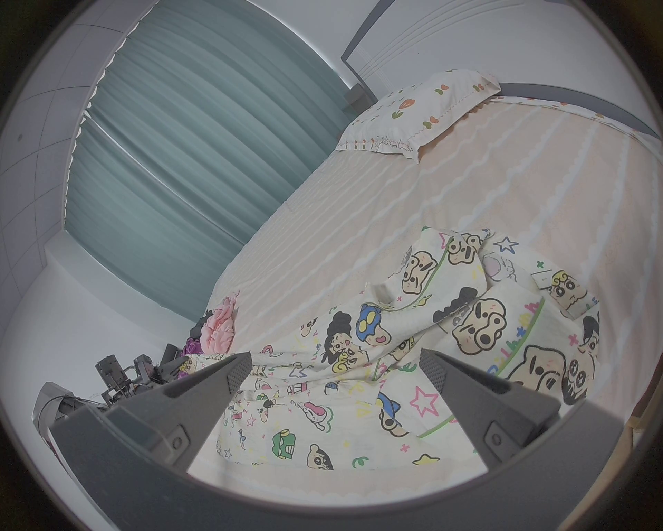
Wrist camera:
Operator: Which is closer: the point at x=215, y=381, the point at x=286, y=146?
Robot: point at x=215, y=381
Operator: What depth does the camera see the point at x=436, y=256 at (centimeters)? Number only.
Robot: 17.2
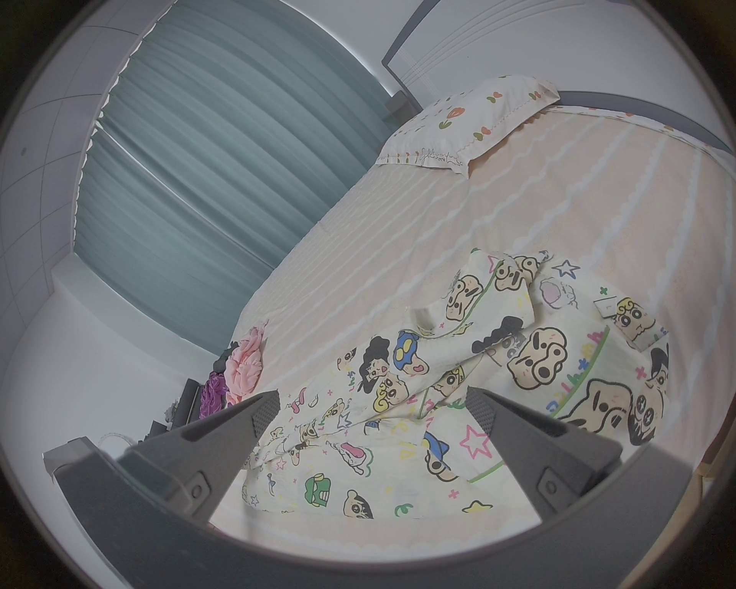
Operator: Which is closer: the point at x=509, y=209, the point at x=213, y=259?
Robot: point at x=509, y=209
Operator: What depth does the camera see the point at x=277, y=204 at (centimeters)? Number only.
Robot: 137.8
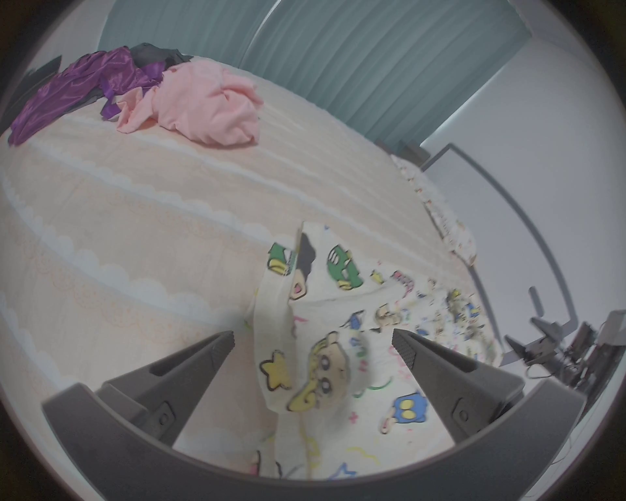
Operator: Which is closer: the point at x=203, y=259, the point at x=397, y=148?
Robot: point at x=203, y=259
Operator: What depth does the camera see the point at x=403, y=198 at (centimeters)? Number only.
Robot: 54.1
